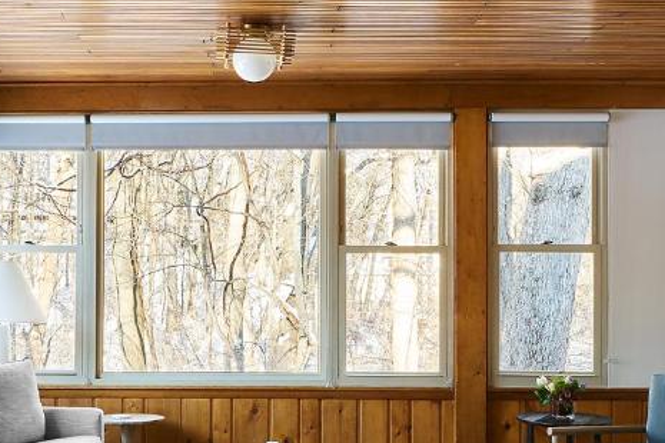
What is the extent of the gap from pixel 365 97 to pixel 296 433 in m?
1.98

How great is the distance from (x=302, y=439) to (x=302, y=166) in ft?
5.24

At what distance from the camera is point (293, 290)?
5857 mm

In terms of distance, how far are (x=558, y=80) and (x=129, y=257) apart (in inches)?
105

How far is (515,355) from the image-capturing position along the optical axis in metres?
5.86

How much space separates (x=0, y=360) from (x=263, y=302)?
155 cm

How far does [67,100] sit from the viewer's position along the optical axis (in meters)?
5.75

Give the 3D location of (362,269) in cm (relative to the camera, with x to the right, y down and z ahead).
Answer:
(17, 28, 589)

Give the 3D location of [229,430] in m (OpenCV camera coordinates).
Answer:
(-0.59, 1.20, 5.64)

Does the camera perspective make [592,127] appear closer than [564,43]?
No

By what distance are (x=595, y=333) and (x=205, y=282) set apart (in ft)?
7.51

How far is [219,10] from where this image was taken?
4.23 meters

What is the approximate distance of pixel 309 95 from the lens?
5815 mm

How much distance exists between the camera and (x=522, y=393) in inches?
227

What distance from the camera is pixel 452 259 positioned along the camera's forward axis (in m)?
5.84

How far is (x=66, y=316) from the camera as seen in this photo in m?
5.76

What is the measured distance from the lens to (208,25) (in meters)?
4.46

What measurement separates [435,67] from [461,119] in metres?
0.45

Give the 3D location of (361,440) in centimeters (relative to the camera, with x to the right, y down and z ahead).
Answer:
(16, 127, 570)
